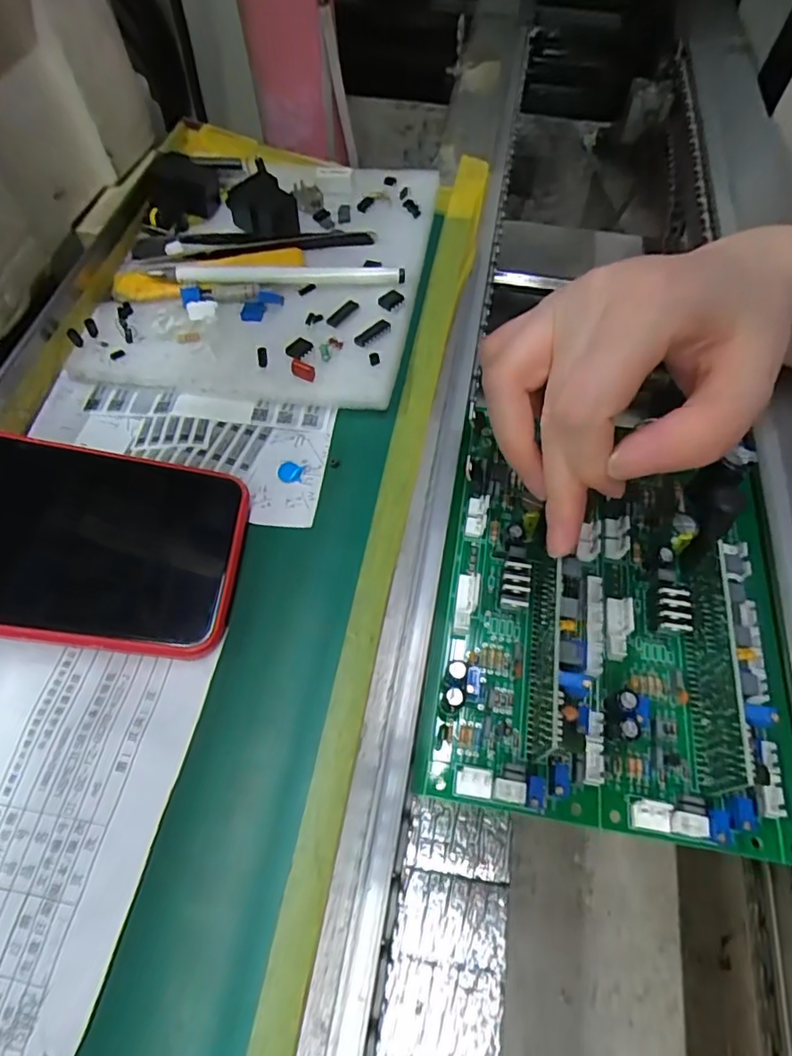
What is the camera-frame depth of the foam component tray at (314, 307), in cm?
30.0
